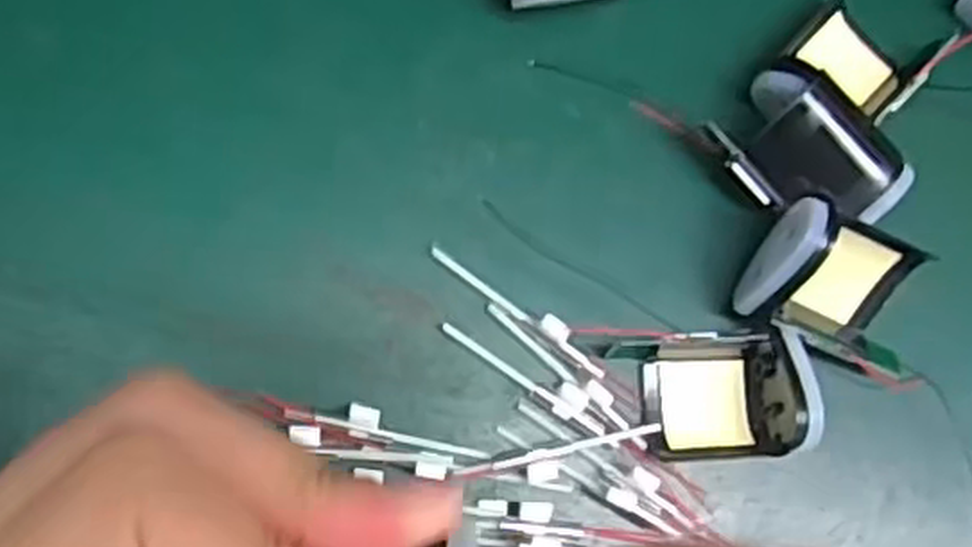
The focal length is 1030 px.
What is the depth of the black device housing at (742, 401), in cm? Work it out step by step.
Endpoints: (637, 390), (820, 392)
Actual span ≈ 5.1 cm
Span in the image = √((820 − 637)² + (392 − 390)²) = 183 px
Depth = focal length × actual span ÷ span in the image = 1030 × 5.1 ÷ 183 = 28.7 cm
